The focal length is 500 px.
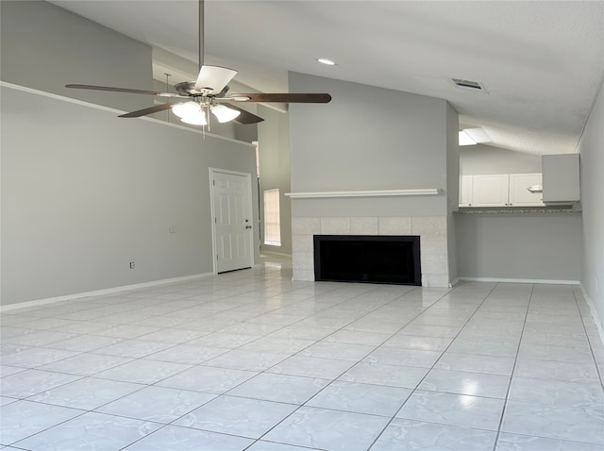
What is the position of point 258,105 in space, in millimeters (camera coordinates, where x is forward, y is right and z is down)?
(12914, -1126, -3088)

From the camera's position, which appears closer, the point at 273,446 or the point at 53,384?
the point at 273,446

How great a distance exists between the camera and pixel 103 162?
6.55 meters

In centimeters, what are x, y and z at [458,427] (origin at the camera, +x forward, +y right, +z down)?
(224, 70, 90)

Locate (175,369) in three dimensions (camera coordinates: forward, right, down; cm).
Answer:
(321, -81, 92)

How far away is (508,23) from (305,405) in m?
2.45

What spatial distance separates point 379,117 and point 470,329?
12.0ft

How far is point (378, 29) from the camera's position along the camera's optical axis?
3.88 metres

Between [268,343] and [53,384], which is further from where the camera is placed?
[268,343]

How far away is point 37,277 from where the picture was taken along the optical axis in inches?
226

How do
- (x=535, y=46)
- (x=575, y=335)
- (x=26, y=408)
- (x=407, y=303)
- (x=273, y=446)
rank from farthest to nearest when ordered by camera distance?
1. (x=407, y=303)
2. (x=575, y=335)
3. (x=535, y=46)
4. (x=26, y=408)
5. (x=273, y=446)

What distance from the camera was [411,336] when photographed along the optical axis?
397cm

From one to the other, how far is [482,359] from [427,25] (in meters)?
2.26

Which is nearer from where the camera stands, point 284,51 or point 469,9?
point 469,9

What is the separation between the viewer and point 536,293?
592 cm

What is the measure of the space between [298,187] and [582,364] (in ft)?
16.1

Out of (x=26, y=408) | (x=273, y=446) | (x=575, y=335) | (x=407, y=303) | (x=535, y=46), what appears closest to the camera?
(x=273, y=446)

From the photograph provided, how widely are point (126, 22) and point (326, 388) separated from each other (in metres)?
5.77

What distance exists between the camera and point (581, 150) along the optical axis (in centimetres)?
626

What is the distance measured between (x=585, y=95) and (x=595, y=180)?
745mm

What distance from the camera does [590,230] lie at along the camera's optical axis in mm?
4938

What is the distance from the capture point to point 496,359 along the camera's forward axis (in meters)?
3.27

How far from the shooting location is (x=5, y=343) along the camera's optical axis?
3947mm
